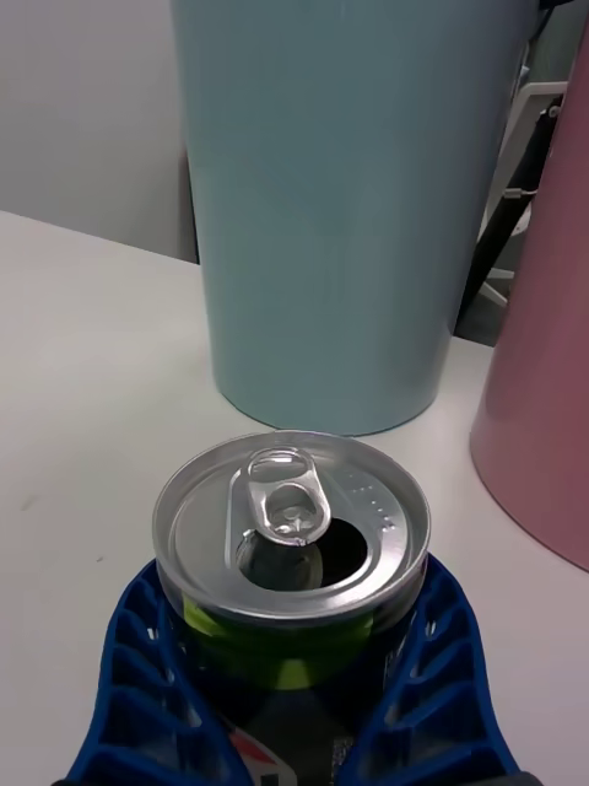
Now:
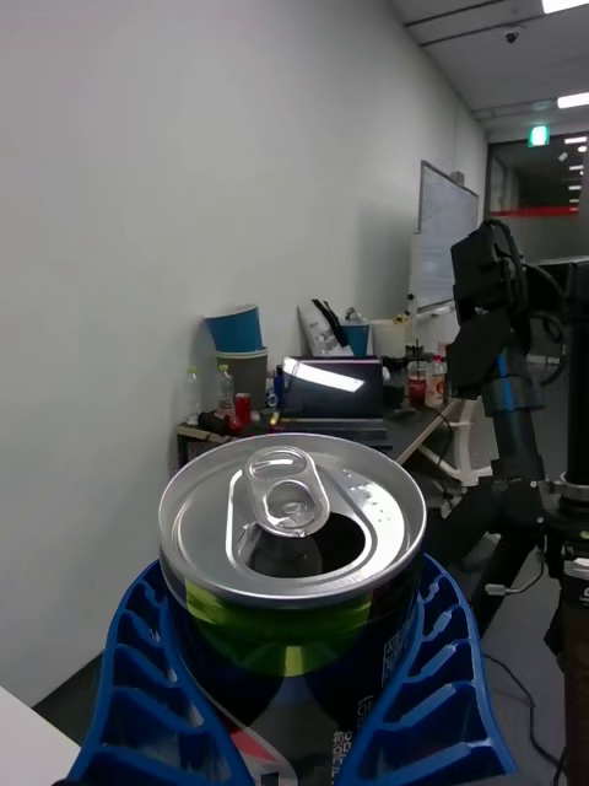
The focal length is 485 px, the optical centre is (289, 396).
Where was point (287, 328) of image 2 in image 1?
hidden
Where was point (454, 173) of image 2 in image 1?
out of view
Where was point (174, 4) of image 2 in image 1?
out of view
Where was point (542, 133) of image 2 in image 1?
out of view
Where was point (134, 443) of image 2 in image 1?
[143, 159]
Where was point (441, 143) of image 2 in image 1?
out of view
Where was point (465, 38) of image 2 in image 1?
out of view
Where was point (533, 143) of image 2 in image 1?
out of view
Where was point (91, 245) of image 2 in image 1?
out of view
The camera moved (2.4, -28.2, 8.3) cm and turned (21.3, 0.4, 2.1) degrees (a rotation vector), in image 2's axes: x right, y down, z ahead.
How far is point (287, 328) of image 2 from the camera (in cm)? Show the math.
Match in image 1: hidden, so can't triangulate
Estimated depth ≈ 228.8 cm
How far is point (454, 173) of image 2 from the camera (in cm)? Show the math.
Match in image 1: out of view, so can't triangulate
Estimated depth ≈ 453.1 cm
